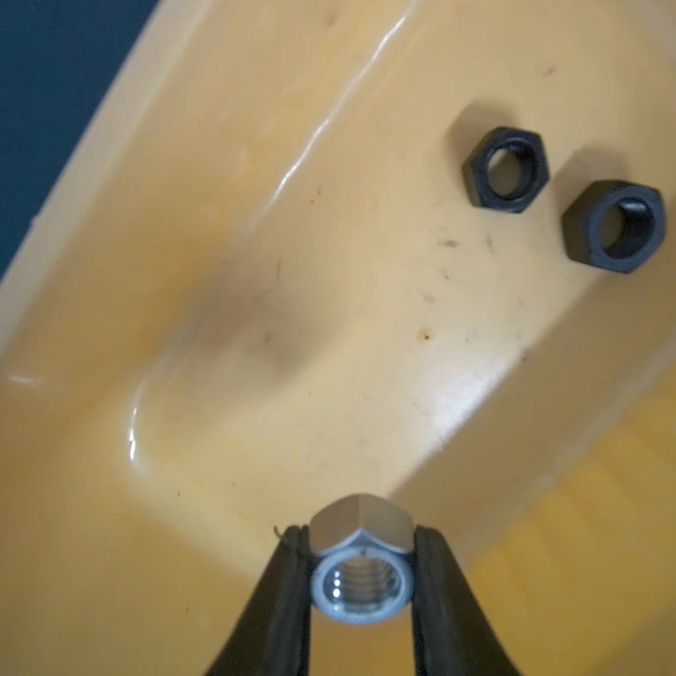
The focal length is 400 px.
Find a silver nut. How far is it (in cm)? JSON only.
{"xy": [360, 531], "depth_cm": 7.9}
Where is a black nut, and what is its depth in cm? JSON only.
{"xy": [639, 203], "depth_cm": 11.4}
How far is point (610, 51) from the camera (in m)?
0.111
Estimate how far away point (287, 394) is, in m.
0.138
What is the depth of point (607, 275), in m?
0.129
